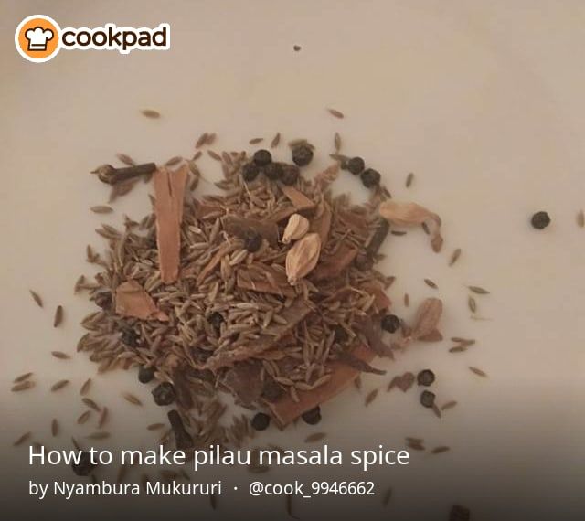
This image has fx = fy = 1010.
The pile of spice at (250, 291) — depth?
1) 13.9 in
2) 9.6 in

2) 9.6 in

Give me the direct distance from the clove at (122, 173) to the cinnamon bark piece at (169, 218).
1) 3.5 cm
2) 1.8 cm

2) 1.8 cm

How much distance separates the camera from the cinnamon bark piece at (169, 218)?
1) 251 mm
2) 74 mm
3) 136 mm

1) 251 mm

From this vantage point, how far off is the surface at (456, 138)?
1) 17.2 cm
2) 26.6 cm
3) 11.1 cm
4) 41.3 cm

2) 26.6 cm

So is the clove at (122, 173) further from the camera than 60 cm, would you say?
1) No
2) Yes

1) No

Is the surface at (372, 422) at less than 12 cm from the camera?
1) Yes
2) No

2) No

